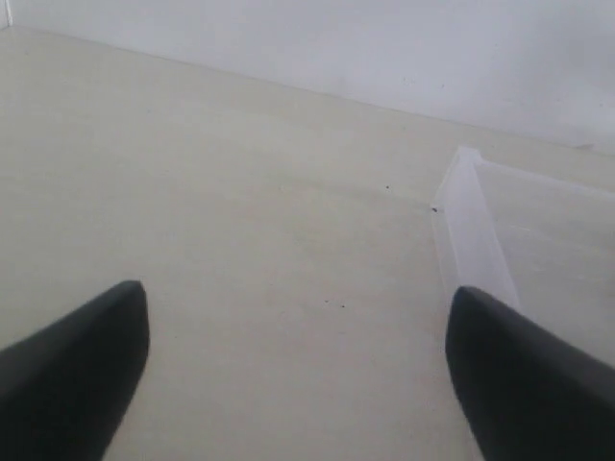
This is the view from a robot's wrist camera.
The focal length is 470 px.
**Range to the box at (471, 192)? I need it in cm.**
Somewhere near 42.9 cm.

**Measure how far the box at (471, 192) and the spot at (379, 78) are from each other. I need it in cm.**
approx 27.4 cm

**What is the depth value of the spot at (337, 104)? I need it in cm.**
I'd estimate 65.3 cm.

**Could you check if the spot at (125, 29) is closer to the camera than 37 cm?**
no

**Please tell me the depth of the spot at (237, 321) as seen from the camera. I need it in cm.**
32.9 cm from the camera.

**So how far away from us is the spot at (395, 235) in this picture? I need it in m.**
0.440 m.

